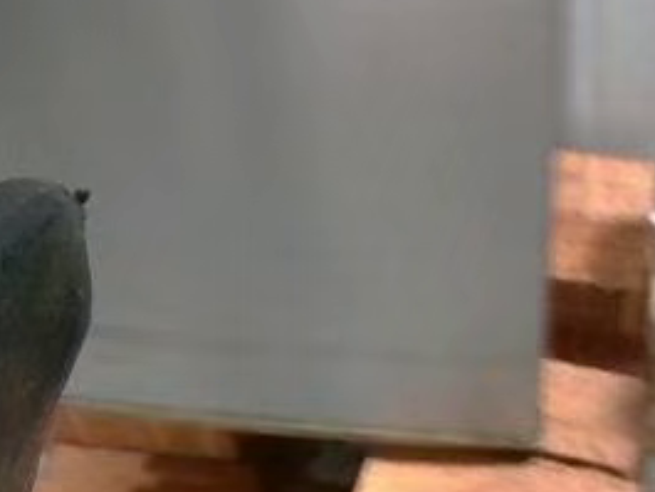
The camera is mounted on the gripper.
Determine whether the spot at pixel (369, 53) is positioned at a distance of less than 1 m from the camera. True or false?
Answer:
true
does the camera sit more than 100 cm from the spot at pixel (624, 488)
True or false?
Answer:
false
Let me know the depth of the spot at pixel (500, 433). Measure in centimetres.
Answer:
78.4 cm
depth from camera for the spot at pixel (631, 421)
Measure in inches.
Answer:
32.1 in
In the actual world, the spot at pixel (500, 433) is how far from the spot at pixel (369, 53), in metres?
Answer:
0.357 m
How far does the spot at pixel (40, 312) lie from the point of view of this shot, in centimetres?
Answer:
9.0 cm
